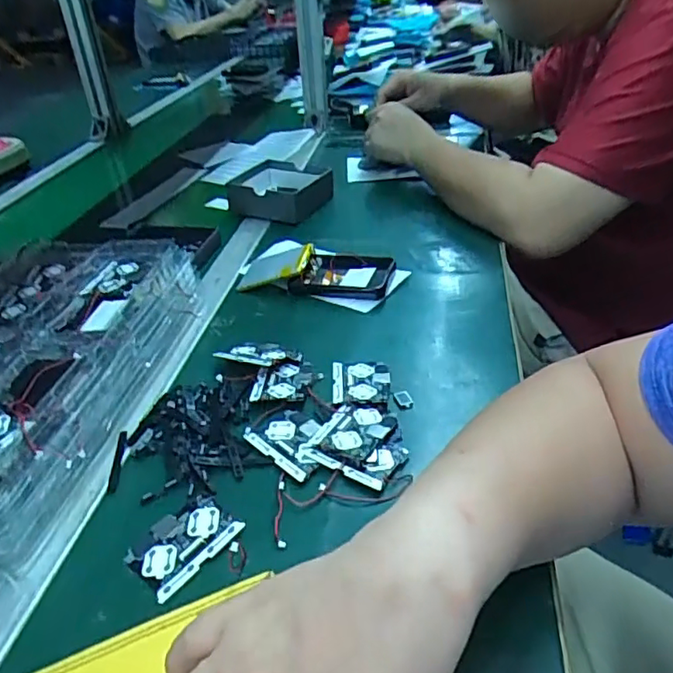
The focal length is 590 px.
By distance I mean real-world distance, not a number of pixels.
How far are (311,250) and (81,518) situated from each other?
359mm

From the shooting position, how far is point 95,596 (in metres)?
0.352

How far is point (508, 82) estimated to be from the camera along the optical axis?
1081 millimetres

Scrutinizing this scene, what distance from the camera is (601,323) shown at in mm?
866

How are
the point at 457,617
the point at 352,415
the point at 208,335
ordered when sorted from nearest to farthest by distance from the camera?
the point at 457,617 → the point at 352,415 → the point at 208,335

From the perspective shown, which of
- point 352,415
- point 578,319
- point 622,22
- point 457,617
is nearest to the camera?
point 457,617

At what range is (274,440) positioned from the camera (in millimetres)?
442

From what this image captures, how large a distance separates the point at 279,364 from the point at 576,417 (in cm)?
26.9

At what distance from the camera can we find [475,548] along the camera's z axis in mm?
239

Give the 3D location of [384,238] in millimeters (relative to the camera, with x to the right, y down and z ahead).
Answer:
(60, -123, 742)

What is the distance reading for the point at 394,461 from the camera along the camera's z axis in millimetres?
418

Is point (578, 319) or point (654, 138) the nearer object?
point (654, 138)

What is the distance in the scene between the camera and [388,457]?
421 millimetres

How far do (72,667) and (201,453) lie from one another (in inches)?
6.02

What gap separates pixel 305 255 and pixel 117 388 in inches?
10.01

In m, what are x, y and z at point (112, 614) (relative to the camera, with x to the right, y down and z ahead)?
(-0.130, 0.161, 0.341)

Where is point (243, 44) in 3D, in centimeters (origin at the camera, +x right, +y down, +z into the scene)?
(-37.3, -116.6, 235.4)

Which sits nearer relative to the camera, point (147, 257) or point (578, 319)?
point (147, 257)

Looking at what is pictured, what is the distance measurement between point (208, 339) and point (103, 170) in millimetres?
852

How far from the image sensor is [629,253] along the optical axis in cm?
74.7

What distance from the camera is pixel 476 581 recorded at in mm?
236

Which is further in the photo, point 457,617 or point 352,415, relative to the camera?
point 352,415
